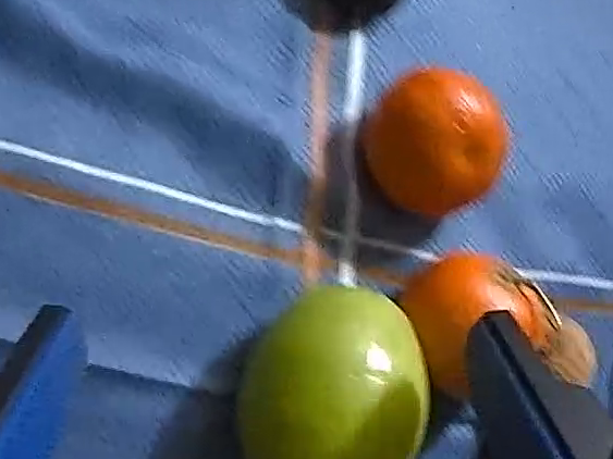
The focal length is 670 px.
After mirroring the image left-to-right, which would appear higher, the tiny orange @ (434,140) or the green apple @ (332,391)?
the tiny orange
Scanning the image like a line of English text, which would you come to first, the tiny orange @ (434,140) or the green apple?
the green apple
Sorting detections by x ascending, would the tiny orange @ (434,140) come after or before an object sitting exactly at the image centre?
after
